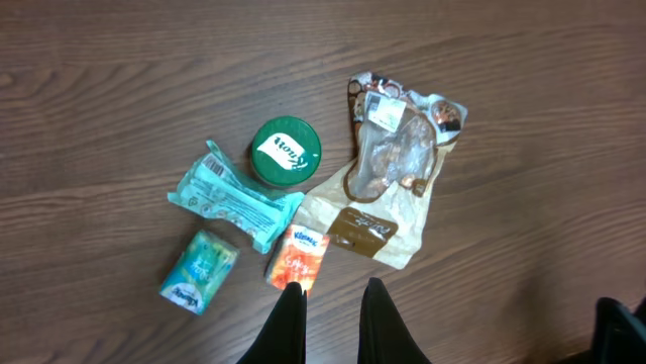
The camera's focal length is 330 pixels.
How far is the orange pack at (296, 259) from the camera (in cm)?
37.5
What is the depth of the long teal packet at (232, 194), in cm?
35.9
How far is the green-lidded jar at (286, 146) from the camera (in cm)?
30.6
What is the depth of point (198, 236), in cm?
34.4
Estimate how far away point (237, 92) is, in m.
0.378
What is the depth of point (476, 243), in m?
0.450
